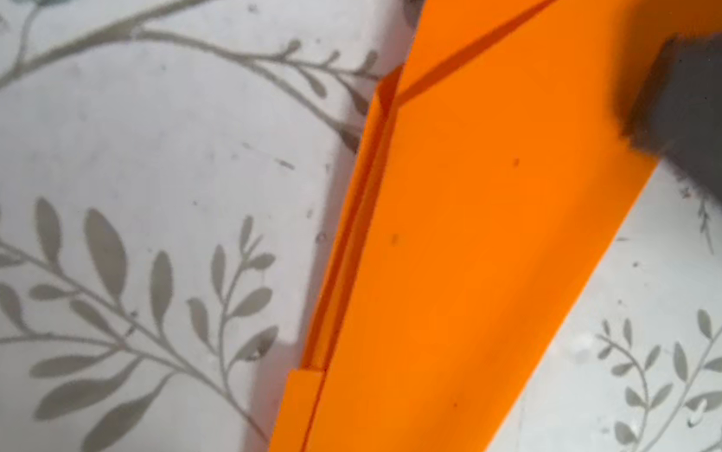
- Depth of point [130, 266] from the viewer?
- 3.2 inches
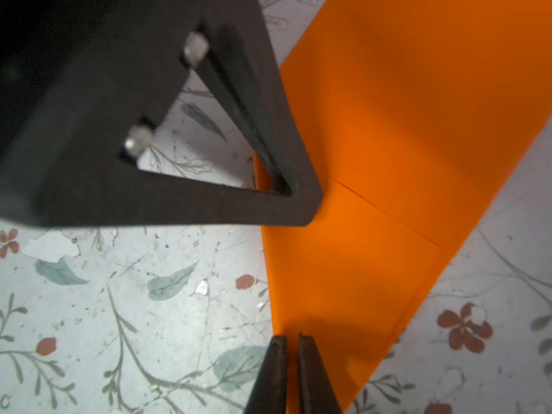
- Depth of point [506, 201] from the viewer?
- 3.5 inches
